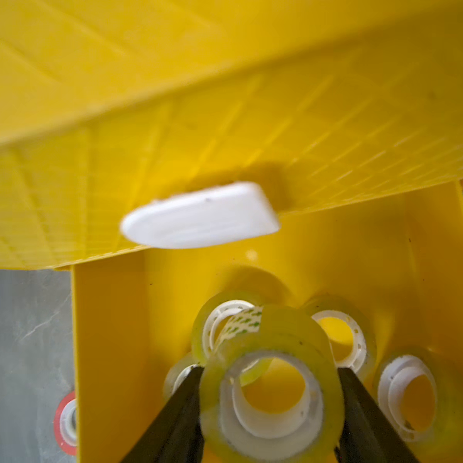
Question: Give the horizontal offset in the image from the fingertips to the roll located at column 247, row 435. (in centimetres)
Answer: 0.6 centimeters left

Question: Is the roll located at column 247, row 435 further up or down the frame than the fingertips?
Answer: down

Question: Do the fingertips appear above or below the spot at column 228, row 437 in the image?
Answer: above

